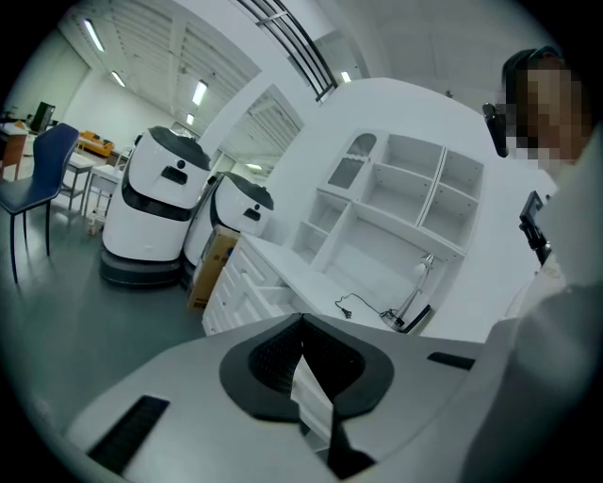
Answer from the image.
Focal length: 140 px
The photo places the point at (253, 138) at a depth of 3.22 metres.
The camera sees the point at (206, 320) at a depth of 0.77 metres.
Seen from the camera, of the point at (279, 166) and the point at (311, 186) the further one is the point at (279, 166).
